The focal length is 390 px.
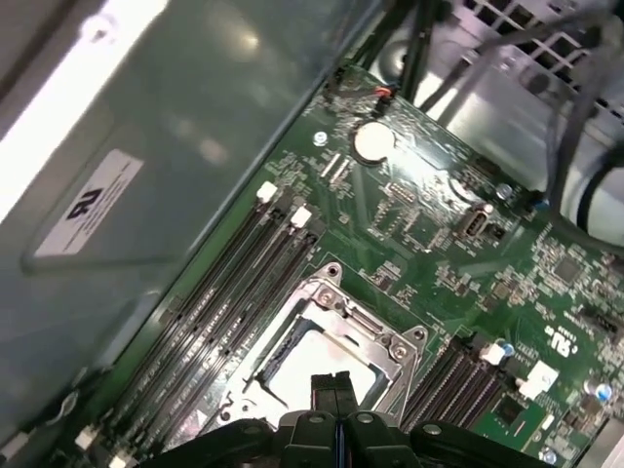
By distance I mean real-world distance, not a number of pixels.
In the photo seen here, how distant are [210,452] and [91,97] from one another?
0.078 metres

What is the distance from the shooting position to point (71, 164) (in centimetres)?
7.5

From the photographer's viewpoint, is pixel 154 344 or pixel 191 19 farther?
pixel 154 344

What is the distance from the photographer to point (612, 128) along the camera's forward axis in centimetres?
21.3

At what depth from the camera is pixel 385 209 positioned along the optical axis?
0.666 ft

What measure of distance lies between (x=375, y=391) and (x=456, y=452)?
103 millimetres

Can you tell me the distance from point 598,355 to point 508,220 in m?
0.086

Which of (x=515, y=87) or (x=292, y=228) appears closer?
(x=292, y=228)

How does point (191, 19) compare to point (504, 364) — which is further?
point (504, 364)

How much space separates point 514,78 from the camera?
0.716 ft

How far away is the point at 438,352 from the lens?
202 mm

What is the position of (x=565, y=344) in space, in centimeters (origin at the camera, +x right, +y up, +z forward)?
(13.5, -5.6, 20.2)

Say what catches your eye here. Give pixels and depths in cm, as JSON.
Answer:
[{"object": "green motherboard", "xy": [440, 225], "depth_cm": 20.3}]

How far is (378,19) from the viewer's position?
0.219 m

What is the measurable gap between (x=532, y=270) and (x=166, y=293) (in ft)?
0.636

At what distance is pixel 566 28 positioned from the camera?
0.583 ft

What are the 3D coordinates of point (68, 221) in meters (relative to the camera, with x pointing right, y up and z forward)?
(-0.055, 0.004, 0.087)

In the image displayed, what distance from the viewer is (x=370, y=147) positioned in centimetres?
19.8
